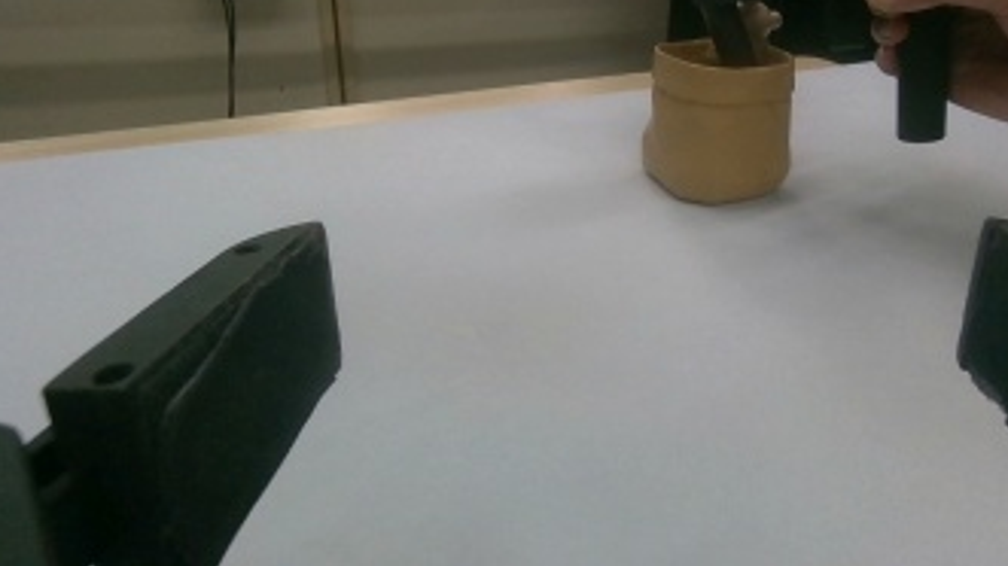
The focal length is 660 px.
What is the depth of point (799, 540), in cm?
18.1
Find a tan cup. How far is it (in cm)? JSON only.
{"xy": [717, 159], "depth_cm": 34.8}
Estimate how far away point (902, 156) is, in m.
0.445
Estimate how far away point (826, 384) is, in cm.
23.9
